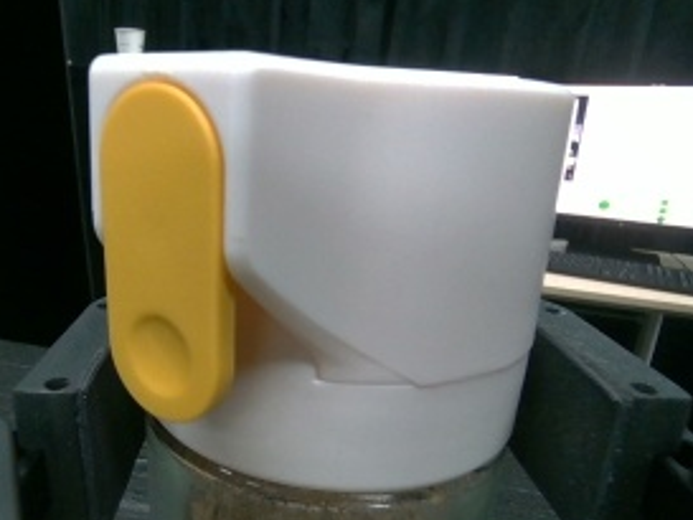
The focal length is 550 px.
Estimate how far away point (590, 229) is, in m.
1.659
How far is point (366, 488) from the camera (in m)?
0.066
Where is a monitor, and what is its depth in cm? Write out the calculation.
Position in the image: (684, 150)
Edge pixels: (676, 228), (690, 86)
Apparent size = sqrt((690 - 676)**2 + (228 - 86)**2) = 143 px
True size ~ 36.3 cm
Distance from the camera = focal length * true size / apparent size = 550 * 36.3 / 143 = 139.6 cm
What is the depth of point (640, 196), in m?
1.495
